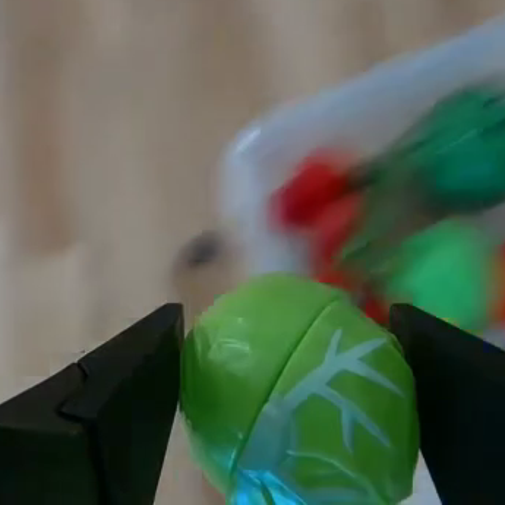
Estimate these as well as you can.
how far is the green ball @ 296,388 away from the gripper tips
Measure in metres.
0.028
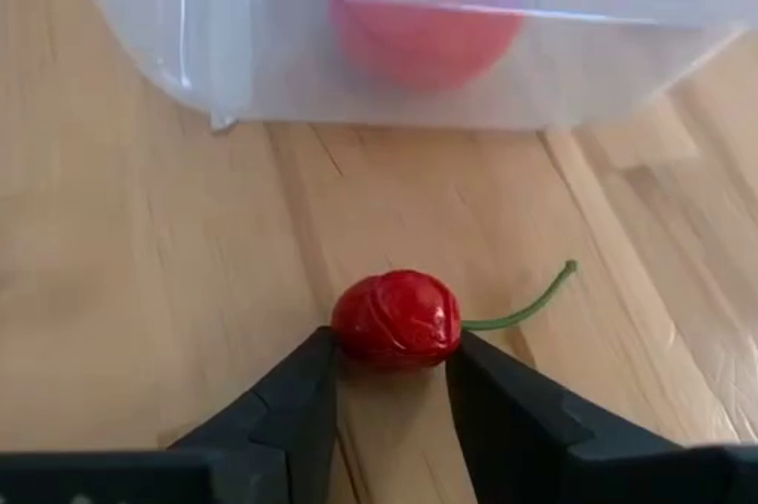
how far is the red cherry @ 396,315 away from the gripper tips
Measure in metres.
0.019
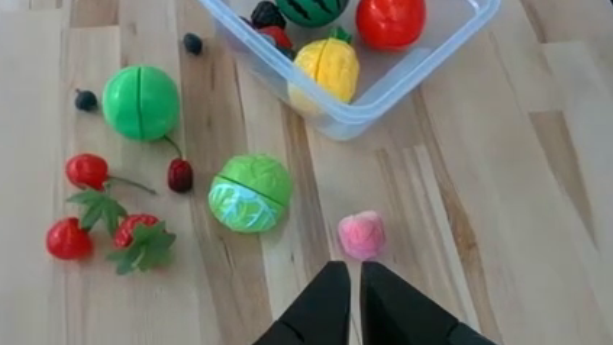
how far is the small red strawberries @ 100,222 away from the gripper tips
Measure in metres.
0.247
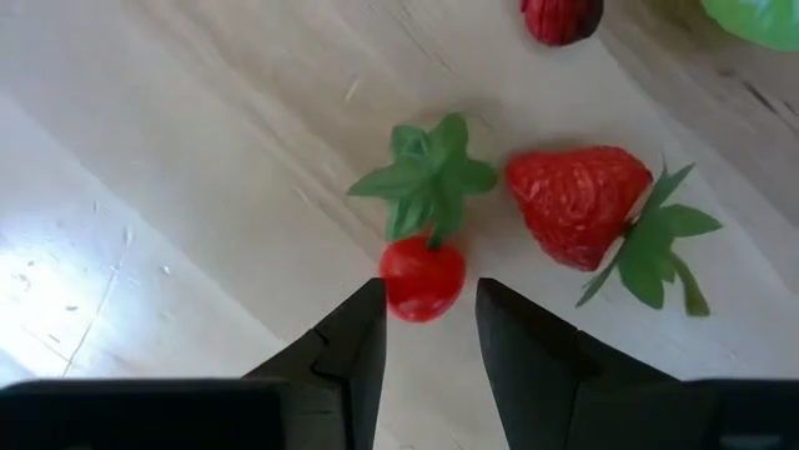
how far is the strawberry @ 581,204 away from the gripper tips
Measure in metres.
0.043
